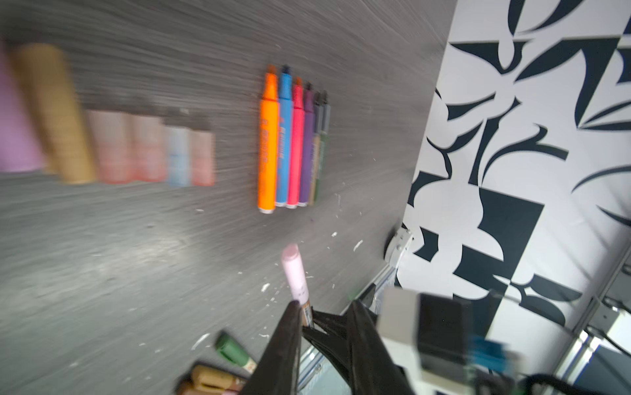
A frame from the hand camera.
Seen from the camera, the surface at x=322, y=69 lies at a depth of 239 mm.
The distance between the lens and the pink cap at x=295, y=275 is 147 mm.
The distance from the pink cap at x=295, y=275 to the surface at x=222, y=248 is 93 mm.
Comparing the surface at x=61, y=232 with the surface at x=222, y=248, the object at greater depth is the surface at x=222, y=248.
From the look of it, the surface at x=188, y=338 is 202 mm from the camera.
Seen from the camera, the surface at x=575, y=140 lies at a depth of 479 mm.
